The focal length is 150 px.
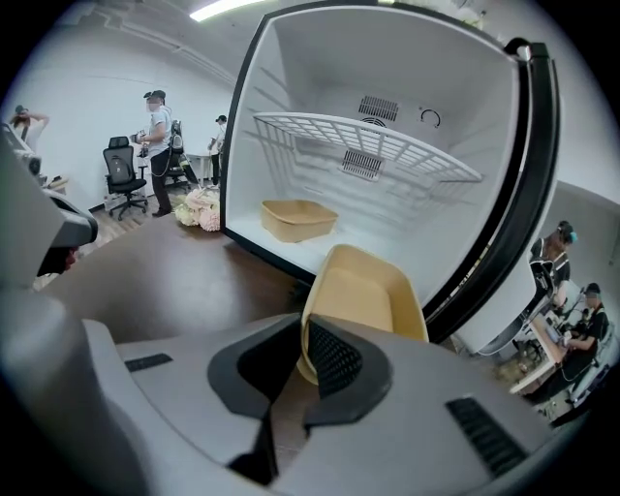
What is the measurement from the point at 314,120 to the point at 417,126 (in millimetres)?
255

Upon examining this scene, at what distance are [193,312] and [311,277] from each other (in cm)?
18.5

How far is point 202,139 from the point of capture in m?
2.60

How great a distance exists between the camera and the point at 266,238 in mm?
270

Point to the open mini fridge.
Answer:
(319, 58)

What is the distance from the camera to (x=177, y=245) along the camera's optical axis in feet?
0.83

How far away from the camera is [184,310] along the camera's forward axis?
0.16m

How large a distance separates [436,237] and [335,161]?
0.29 metres

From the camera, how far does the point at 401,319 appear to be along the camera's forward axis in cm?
14.4

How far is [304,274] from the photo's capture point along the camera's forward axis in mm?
239

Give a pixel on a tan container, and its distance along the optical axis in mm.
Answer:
[364,296], 170 mm

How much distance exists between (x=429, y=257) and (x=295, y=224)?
0.23 m

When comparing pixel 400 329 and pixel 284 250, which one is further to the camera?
pixel 284 250

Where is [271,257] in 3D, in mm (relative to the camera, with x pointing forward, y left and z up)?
(257, 66, -23)

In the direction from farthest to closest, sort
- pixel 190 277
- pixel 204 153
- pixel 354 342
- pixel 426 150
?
pixel 204 153, pixel 190 277, pixel 426 150, pixel 354 342

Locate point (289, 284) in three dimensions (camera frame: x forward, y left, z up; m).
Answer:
(0.263, 0.036, -0.073)

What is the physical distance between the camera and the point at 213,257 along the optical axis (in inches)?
10.40

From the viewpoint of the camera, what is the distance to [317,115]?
16.4cm

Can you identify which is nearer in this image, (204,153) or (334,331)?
(334,331)
